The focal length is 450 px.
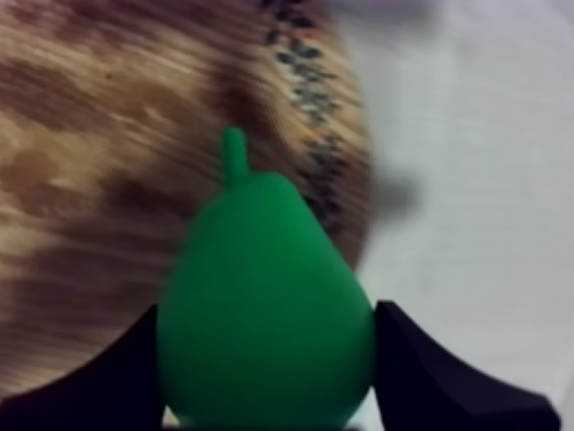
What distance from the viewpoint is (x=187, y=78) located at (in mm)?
169

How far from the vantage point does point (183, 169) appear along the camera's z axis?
0.180m

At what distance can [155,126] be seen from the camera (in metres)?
0.172

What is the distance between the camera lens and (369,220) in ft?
0.688

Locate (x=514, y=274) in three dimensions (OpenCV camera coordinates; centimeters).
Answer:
(14.0, 3.6, 24.6)

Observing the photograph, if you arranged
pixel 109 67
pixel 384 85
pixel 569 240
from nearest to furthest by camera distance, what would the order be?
pixel 109 67, pixel 384 85, pixel 569 240

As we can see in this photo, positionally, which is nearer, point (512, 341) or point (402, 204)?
point (402, 204)

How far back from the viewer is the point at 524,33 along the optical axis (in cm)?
20.4

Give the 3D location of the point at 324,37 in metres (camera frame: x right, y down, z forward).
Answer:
(0.015, -0.073, 0.173)

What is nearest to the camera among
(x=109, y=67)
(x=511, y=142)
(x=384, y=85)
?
(x=109, y=67)

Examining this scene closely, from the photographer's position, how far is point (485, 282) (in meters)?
0.241

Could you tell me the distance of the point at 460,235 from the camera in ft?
0.744

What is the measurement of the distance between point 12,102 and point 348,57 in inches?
5.57

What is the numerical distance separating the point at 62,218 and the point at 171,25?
0.299 ft

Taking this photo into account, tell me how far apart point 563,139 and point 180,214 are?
0.726 feet

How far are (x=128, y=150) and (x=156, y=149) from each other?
0.011m

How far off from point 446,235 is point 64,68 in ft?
0.651

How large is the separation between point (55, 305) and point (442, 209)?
0.193 metres

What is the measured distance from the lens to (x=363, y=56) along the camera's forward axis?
187 mm

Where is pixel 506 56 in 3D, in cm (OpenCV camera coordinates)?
(11.6, -8.4, 20.5)

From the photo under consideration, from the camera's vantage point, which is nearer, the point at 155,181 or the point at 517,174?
the point at 155,181

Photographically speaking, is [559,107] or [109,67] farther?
[559,107]

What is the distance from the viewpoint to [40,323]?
0.586 ft
